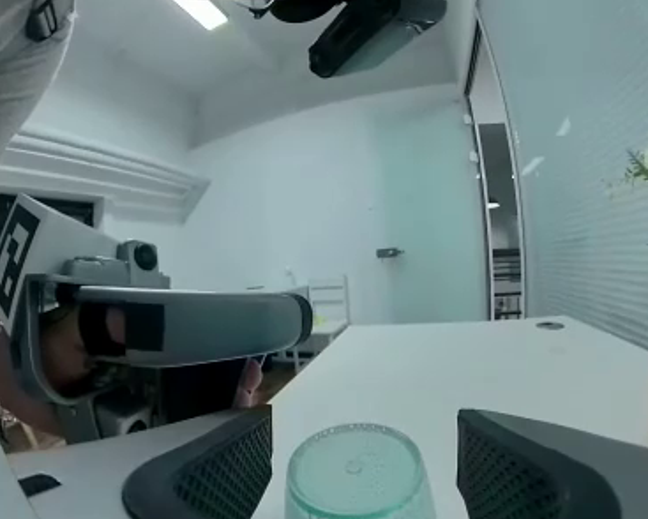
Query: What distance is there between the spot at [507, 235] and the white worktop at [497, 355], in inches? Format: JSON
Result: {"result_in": 112.3}
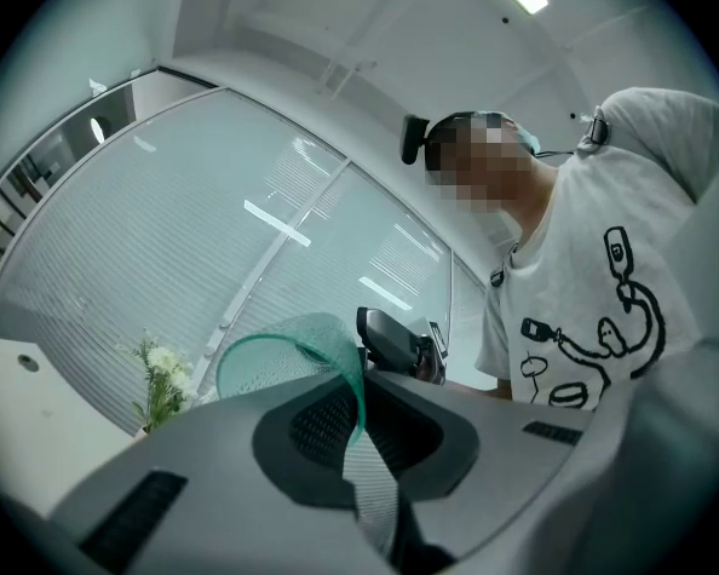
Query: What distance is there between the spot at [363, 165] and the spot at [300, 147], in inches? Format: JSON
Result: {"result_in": 18.2}
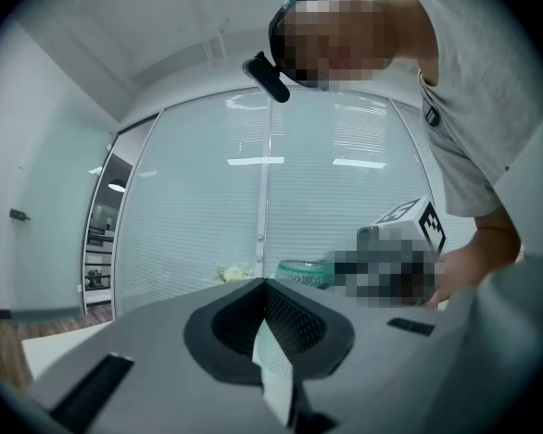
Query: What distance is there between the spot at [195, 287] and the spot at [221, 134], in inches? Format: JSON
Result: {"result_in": 37.4}
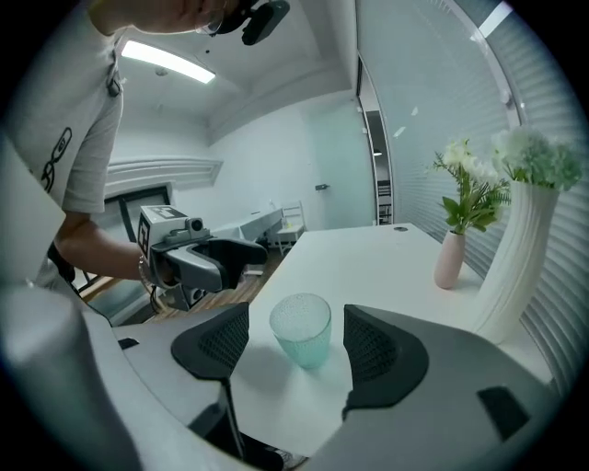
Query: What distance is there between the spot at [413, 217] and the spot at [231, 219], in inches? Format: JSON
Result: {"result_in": 126.9}
